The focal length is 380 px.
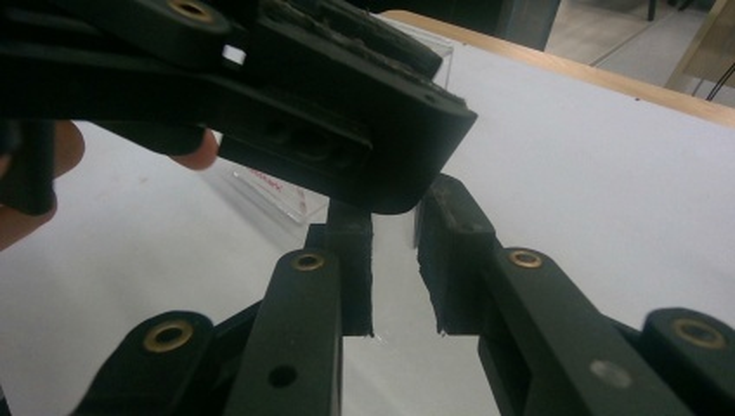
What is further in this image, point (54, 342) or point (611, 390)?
point (54, 342)

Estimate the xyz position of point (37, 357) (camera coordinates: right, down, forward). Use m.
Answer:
(-0.156, 0.071, 0.177)

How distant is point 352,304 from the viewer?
0.265 feet

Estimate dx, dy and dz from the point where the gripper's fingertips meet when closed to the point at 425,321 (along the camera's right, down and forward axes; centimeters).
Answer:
(2.1, 5.2, 8.0)

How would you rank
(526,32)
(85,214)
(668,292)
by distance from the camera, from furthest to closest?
(526,32) > (85,214) > (668,292)

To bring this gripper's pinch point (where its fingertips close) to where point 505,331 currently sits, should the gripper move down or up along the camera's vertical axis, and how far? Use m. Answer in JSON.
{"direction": "down", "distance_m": 0.017}

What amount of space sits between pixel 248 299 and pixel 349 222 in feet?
0.467

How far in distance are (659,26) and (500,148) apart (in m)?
3.196

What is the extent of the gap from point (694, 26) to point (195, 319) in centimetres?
360.3

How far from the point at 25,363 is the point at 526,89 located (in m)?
0.426

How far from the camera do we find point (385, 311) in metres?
0.197

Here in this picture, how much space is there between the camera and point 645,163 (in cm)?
29.1

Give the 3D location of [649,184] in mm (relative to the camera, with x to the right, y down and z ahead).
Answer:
(206, -17, 273)

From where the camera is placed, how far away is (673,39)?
239.4 centimetres

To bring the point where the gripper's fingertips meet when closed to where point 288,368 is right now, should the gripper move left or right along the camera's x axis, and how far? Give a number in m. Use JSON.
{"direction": "left", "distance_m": 0.019}

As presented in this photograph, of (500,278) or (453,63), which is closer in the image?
(500,278)

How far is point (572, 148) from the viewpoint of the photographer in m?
0.306

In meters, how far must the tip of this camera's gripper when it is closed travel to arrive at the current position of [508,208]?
0.166

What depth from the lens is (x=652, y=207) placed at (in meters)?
0.256

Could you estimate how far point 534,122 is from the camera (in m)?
0.334

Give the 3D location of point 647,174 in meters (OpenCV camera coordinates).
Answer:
(0.211, -0.025, 0.282)

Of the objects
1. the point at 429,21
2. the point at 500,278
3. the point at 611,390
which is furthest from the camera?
the point at 429,21

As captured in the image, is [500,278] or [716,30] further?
[716,30]

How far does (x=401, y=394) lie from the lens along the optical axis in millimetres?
167

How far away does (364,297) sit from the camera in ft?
0.265

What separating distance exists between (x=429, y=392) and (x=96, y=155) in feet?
0.974

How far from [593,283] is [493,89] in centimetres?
23.3
